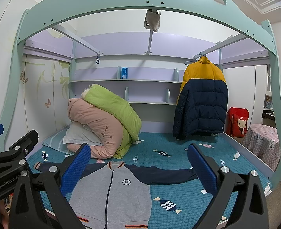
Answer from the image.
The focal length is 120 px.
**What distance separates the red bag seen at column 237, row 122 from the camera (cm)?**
approx. 116 cm

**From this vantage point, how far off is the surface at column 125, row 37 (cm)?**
approx. 118 cm

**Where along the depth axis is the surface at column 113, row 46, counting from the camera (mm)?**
approx. 1224 mm

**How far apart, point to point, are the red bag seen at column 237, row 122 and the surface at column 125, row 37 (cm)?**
approx. 176 cm

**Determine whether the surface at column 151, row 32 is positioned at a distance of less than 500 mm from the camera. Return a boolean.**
false

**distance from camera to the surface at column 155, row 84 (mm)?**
approx. 1277 mm

